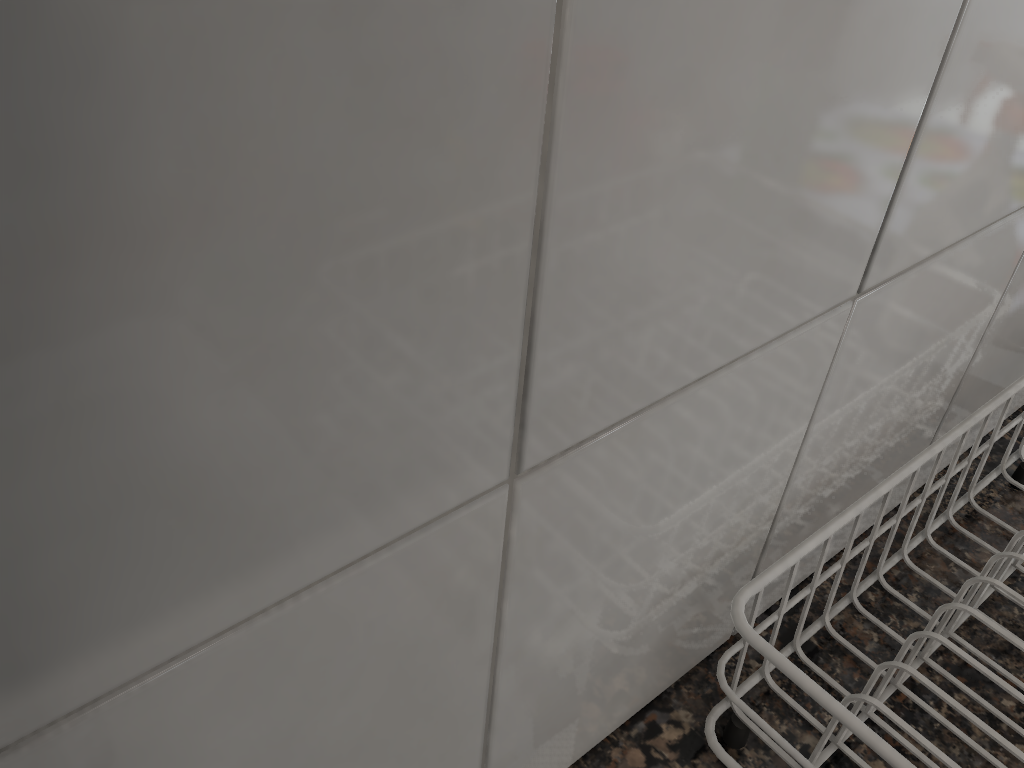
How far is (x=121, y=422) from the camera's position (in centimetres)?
18.2

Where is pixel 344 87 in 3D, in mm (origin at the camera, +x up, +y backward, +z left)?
(58, -175, 33)

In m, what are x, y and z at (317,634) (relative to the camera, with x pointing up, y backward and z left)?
(-0.075, -0.265, 0.058)

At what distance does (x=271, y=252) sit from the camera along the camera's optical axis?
7.24 inches

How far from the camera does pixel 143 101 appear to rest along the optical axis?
0.496ft

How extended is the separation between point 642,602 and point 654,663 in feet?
0.26

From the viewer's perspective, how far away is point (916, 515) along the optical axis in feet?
1.86

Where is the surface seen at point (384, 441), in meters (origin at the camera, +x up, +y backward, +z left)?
(-0.015, -0.239, 0.034)

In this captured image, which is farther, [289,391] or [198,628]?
[198,628]

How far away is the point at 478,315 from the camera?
9.34 inches

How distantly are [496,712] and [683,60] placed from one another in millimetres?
273

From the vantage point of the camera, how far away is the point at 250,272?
183 millimetres

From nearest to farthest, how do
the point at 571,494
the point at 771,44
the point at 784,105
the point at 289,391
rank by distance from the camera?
the point at 289,391, the point at 771,44, the point at 784,105, the point at 571,494

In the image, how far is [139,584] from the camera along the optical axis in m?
0.21

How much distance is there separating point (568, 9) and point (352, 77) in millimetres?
58

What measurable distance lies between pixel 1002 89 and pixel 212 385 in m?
0.36

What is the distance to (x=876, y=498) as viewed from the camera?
0.49m

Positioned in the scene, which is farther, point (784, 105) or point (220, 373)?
point (784, 105)

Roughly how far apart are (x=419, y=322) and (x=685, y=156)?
0.320 ft

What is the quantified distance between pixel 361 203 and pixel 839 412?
1.140 ft

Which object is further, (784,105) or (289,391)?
(784,105)

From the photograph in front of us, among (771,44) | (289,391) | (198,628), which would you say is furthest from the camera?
(771,44)

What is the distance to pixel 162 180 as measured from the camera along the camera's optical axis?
0.16 meters
